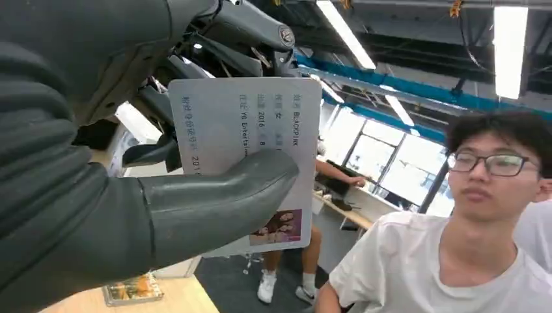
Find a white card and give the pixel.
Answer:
(250, 147)

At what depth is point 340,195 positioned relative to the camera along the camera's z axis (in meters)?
2.725

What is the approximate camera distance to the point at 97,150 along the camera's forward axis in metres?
1.037

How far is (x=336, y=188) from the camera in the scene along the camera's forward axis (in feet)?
8.989
